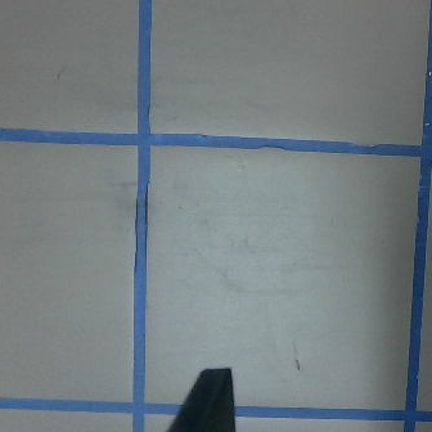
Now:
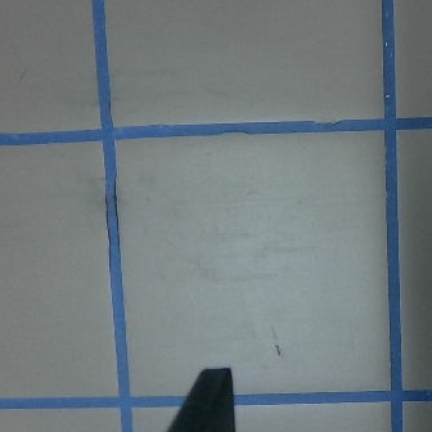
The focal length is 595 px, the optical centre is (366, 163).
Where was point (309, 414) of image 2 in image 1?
[323, 429]
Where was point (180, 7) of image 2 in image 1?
[229, 19]
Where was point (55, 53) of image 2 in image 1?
[97, 53]
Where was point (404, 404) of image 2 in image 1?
[417, 424]
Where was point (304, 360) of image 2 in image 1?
[322, 376]
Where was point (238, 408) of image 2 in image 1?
[249, 417]
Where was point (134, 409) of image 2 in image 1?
[146, 415]
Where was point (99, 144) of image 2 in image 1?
[134, 149]
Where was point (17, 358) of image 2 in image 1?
[30, 358]
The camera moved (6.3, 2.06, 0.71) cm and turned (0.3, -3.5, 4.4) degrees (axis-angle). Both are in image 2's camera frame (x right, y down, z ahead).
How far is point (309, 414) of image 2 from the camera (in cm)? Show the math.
In image 1: (323, 429)
Lens distortion: small
With the camera's turn undone = (323, 429) rotated by (-0.3, 3.5, -4.4) degrees = (380, 433)
Parallax in x = 380 - 309 = 71 px
Pixels from centre = 380 - 366 = 14 px
Depth = (focal length × move right - pixels from centre × move ahead) / parallax = (595 × 6.3 - 14 × 0.71) / 71 = (3748.5 - 9.94) / 71 = 3738.56 / 71 = 52.7 cm
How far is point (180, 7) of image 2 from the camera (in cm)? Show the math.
In image 1: (229, 19)
Lens distortion: small
With the camera's turn undone = (229, 19) rotated by (-0.3, 3.5, -4.4) degrees = (257, 33)
Parallax in x = 257 - 180 = 77 px
Pixels from centre = 257 - 366 = -109 px
Depth = (focal length × move right - pixels from centre × move ahead) / parallax = (595 × 6.3 - (-109) × 0.71) / 77 = (3748.5 - (-77.39)) / 77 = 3825.89 / 77 = 49.7 cm
